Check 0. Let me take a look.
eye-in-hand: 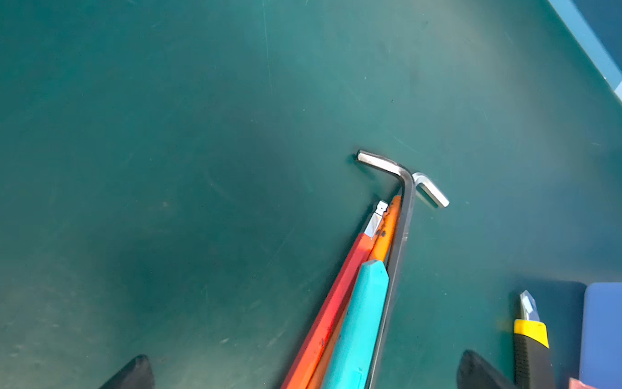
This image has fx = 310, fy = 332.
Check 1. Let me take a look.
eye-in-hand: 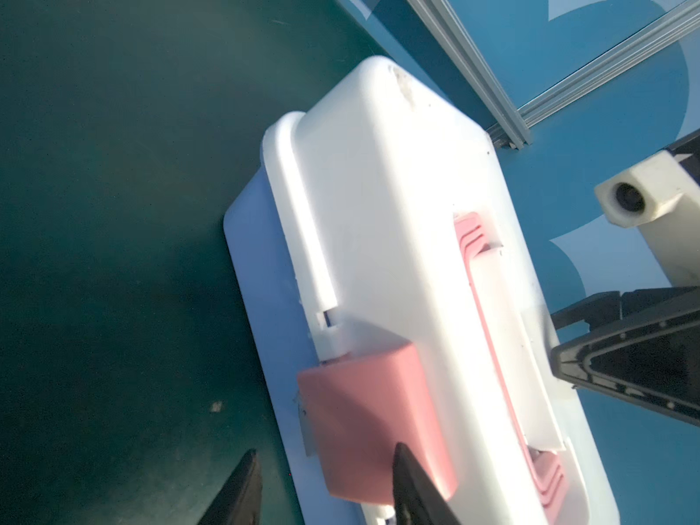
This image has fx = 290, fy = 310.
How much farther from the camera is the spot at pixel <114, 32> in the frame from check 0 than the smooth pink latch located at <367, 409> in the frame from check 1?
5.5 cm
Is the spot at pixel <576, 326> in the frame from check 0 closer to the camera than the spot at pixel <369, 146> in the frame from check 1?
No
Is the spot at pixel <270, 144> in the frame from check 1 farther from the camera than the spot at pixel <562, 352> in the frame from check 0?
No
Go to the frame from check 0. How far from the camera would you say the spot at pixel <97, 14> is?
14.6 cm
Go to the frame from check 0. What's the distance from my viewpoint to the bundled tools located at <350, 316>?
17.0 cm
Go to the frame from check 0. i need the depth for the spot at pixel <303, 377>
16.3 cm
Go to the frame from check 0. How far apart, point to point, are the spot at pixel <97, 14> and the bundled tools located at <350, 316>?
19.5 cm
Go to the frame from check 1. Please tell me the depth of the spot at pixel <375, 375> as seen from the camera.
9.2 cm
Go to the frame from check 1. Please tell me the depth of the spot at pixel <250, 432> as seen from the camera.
15.5 cm
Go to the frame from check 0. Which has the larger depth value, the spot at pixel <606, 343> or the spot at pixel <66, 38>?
The spot at pixel <606, 343>
